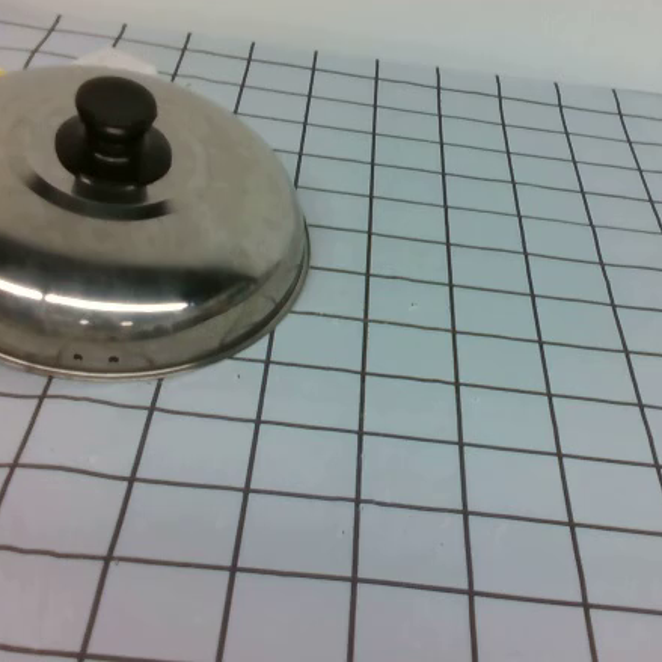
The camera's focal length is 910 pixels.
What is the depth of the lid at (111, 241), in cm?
44.8
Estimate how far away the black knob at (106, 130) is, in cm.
43.0
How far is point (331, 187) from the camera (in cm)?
60.4
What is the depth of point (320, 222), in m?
0.572
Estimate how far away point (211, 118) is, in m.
0.535
